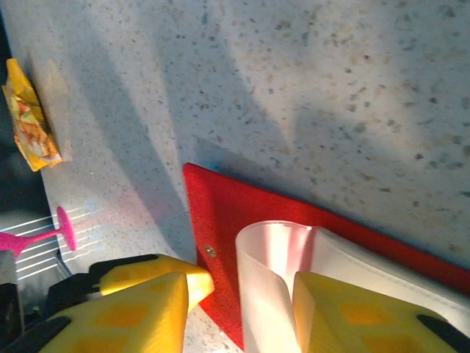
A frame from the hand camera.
If the camera had to face the yellow-orange snack packet at pixel (34, 141) squarely, which way would it rotate, left or right?
left
Would turning the camera to the right make the yellow-orange snack packet at pixel (34, 141) drift toward the edge of the frame?
yes
